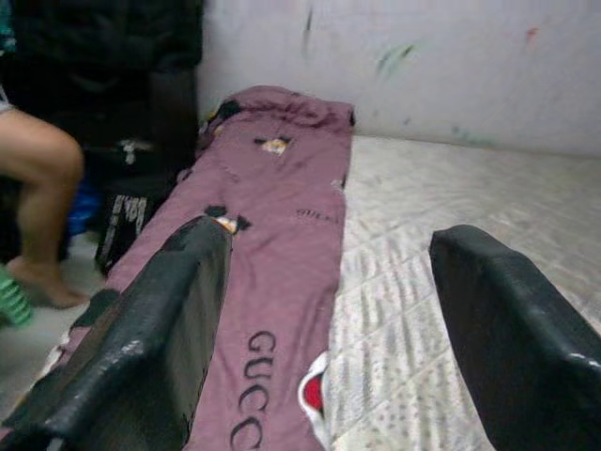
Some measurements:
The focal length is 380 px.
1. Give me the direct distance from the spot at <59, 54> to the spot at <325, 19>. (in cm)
80.5
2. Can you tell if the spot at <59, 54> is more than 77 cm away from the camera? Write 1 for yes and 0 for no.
1
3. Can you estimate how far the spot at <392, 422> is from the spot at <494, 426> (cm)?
49.4
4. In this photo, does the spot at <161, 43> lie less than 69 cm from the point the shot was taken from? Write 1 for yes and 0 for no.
0
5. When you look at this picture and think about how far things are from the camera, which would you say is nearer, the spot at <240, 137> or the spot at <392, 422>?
spot at <392, 422>
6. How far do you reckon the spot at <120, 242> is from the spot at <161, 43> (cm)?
59.4
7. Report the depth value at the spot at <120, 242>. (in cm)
118.0
